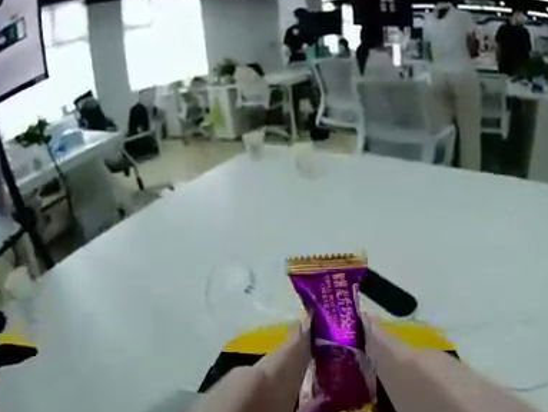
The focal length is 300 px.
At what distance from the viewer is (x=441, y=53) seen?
5.568ft

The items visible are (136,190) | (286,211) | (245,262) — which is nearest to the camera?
(245,262)

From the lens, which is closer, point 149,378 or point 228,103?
point 149,378

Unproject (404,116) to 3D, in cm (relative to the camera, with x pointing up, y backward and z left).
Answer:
(48.3, -146.9, -69.0)

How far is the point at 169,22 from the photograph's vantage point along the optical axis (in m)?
4.454

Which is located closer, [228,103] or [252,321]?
[252,321]

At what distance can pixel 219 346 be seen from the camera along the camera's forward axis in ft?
1.288

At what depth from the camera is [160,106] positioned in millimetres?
4546

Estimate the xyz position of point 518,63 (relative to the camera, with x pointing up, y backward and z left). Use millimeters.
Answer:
(1600, -2276, -2660)

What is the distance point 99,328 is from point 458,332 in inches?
22.29

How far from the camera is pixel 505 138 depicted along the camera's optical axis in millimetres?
1897

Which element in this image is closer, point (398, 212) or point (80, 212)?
point (398, 212)

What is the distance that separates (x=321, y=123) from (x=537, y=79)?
2.003m

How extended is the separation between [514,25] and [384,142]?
2647 millimetres

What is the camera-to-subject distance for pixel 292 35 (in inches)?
150.55

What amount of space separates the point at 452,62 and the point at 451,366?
7.298 feet

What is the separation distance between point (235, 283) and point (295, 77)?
356.5cm

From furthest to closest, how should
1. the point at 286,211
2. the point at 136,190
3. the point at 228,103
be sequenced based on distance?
the point at 228,103, the point at 136,190, the point at 286,211

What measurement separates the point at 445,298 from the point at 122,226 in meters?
0.764

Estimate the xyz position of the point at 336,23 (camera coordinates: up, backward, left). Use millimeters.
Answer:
(2320, -3292, -707)

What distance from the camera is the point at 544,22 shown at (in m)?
3.099

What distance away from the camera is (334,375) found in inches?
4.17

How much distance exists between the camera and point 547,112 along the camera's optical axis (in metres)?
1.529
